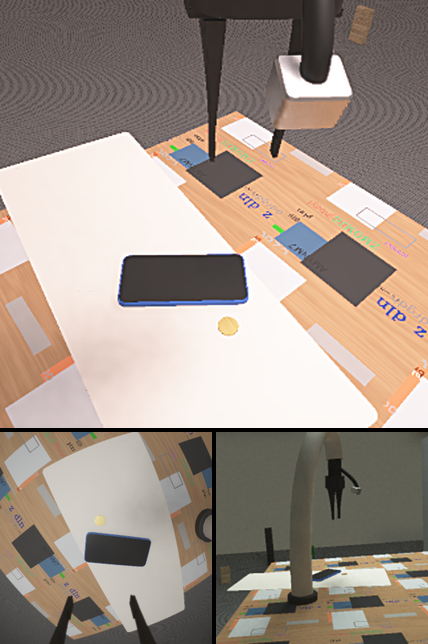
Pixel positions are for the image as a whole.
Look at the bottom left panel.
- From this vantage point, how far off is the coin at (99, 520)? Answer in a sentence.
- Relative to the camera, the coin at (99, 520) sits at a depth of 0.303 m.
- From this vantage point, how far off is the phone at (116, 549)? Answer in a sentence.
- Relative to the camera, the phone at (116, 549) sits at a depth of 0.319 m.
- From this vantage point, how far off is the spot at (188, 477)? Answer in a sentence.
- Relative to the camera, the spot at (188, 477) sits at a depth of 0.283 m.
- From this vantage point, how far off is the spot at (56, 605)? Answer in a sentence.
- Relative to the camera, the spot at (56, 605) sits at a depth of 0.377 m.
